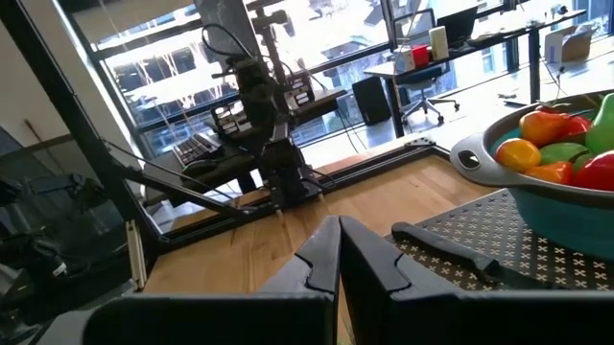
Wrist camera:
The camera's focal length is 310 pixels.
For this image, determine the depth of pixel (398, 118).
286 centimeters
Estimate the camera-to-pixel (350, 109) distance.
374 centimeters
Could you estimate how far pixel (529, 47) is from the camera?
276 centimeters
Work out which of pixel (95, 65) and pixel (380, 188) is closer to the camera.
pixel (380, 188)
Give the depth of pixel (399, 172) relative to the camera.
76 centimeters
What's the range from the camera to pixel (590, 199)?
18 centimeters
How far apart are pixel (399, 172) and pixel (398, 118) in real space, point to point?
223 centimeters
